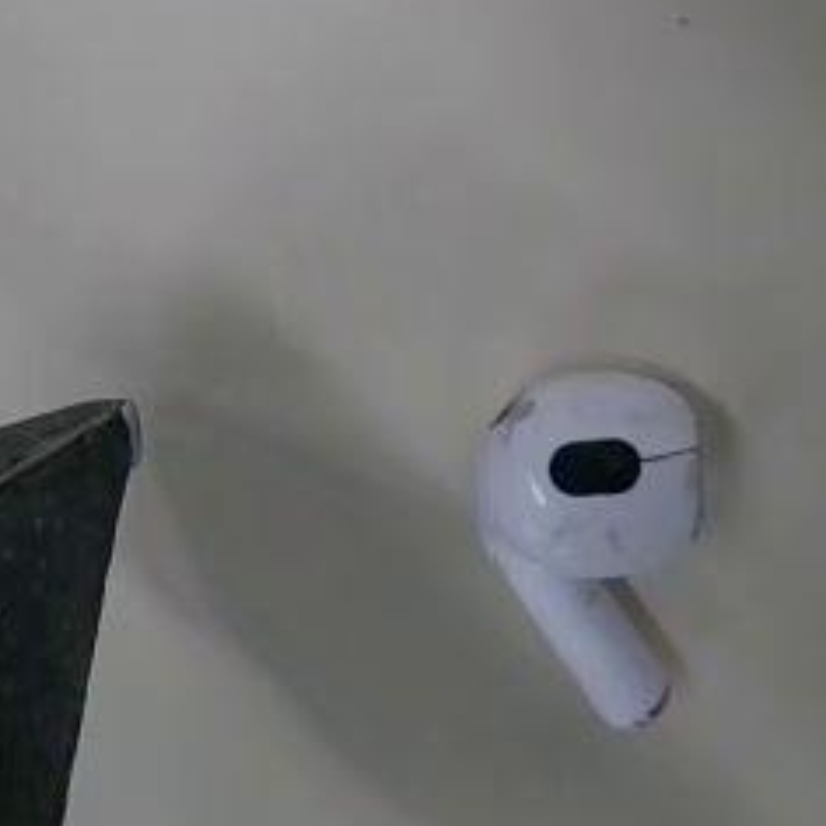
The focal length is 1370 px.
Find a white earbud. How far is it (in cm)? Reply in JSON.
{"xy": [589, 467], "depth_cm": 10.3}
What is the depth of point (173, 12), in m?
0.10
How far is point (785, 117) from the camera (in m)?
0.10
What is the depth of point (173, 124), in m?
0.10
